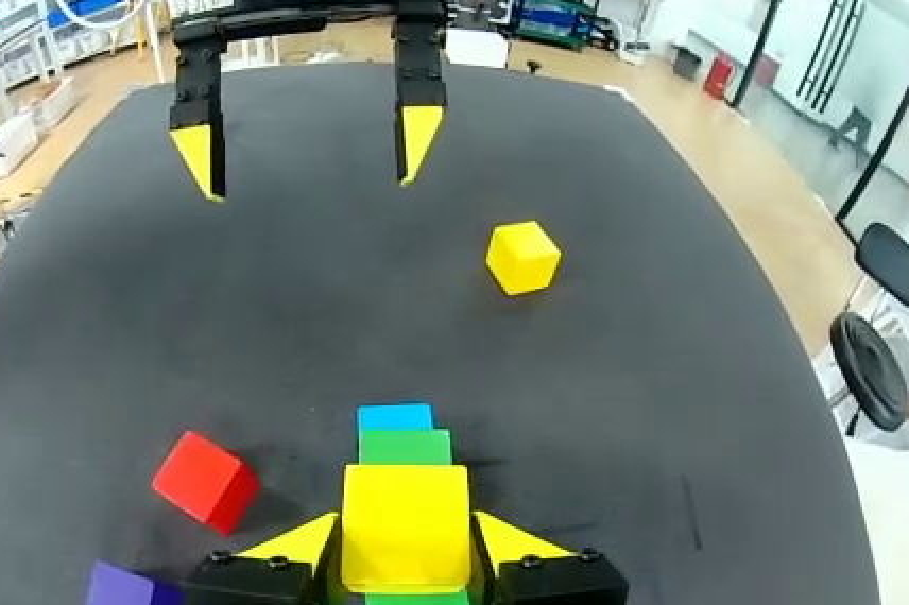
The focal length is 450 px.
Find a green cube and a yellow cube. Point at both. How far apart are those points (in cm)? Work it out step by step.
Green cube: pixel (410, 446), depth ≈ 14.4 cm
Yellow cube: pixel (523, 255), depth ≈ 24.3 cm
Difference across the image ≈ 10.5 cm
Depth difference = 24.3 - 14.4 = 9.9 cm
Total distance = √(difference across the image² + depth difference²) = √(10.5² + 9.9²) = 14.4 cm
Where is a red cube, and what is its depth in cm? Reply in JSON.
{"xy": [202, 478], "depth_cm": 15.8}
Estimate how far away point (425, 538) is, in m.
0.11
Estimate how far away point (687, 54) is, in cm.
311.2
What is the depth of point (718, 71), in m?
2.95
